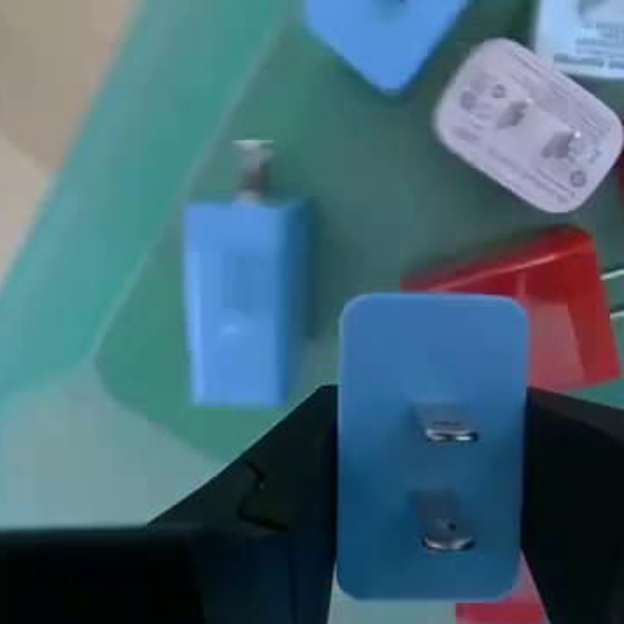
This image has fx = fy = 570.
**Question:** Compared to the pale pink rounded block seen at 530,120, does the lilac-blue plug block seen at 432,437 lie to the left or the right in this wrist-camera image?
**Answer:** left

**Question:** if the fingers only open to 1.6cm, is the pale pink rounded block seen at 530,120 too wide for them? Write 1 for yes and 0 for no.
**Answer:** 1

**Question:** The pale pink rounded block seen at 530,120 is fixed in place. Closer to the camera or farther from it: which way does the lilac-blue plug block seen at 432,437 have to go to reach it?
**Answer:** farther

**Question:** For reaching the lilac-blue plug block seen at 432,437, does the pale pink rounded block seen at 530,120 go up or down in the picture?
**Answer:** down

